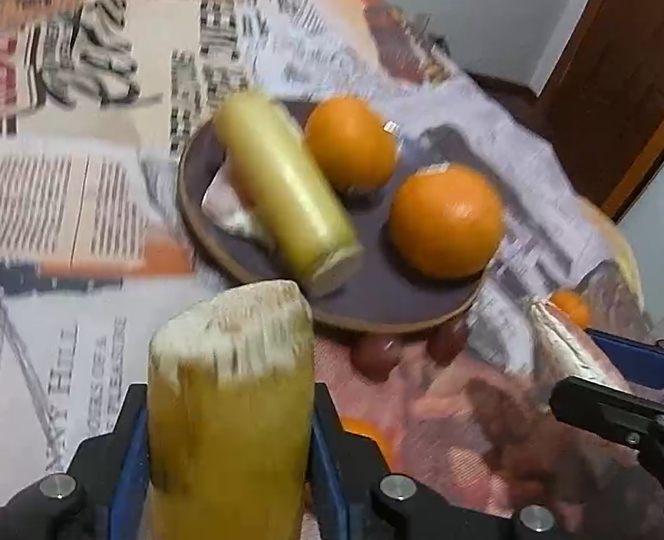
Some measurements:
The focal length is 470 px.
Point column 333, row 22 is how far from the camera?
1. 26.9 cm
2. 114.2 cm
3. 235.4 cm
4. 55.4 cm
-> 4
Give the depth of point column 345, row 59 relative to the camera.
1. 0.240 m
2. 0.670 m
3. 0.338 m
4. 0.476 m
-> 4
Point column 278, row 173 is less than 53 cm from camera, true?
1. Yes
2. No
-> 1
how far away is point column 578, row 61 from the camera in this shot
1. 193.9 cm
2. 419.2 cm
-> 1
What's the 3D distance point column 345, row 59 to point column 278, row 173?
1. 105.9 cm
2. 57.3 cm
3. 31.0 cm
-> 3
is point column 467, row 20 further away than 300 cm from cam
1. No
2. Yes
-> 1
